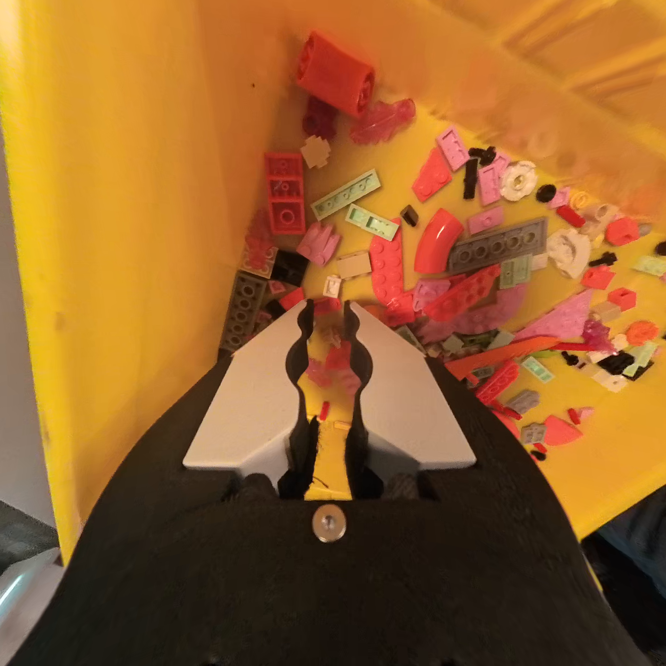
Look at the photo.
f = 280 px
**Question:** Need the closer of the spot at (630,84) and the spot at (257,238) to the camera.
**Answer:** The spot at (630,84).

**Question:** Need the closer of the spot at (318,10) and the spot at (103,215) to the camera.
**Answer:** The spot at (103,215).

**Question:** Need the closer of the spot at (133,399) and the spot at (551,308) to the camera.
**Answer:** The spot at (133,399).

